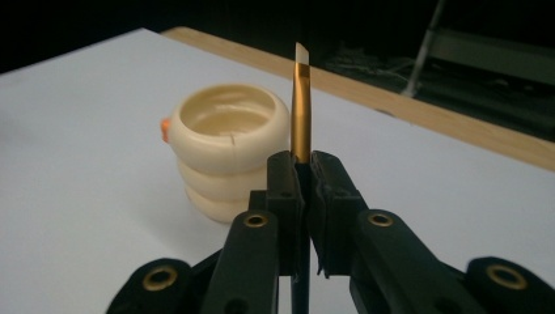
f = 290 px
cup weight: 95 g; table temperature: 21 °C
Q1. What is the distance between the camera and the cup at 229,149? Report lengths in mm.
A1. 207 millimeters

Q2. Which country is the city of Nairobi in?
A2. Kenya

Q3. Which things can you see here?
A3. A cup, a paintbrush, a gripper and a table

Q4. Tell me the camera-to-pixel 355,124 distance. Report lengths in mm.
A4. 386 millimeters

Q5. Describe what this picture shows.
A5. A black gripper holds a paintbrush upright in front of a cream, ridged cup on a white table with a wooden edge.

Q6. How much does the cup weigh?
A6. 95 g

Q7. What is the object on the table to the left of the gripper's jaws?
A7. A cream-coloured cup

